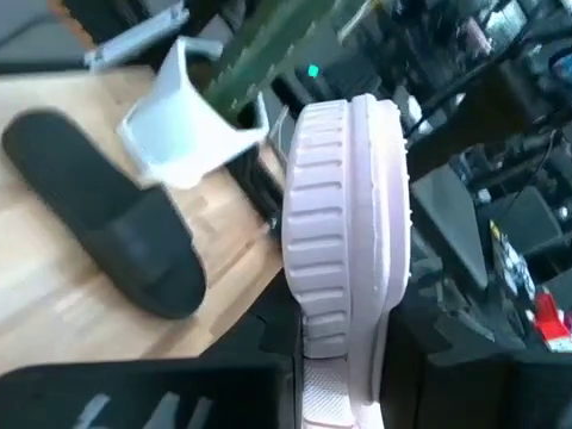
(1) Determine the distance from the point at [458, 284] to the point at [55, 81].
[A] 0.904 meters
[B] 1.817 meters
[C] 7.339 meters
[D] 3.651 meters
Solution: A
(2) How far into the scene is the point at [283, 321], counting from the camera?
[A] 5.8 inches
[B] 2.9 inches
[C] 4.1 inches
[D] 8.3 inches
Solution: B
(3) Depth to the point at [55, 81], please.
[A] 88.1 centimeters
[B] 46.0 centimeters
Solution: B
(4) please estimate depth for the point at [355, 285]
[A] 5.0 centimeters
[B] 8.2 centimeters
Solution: B
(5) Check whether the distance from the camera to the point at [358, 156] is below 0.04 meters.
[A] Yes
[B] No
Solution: B
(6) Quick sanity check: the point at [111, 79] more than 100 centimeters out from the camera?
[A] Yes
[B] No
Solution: B
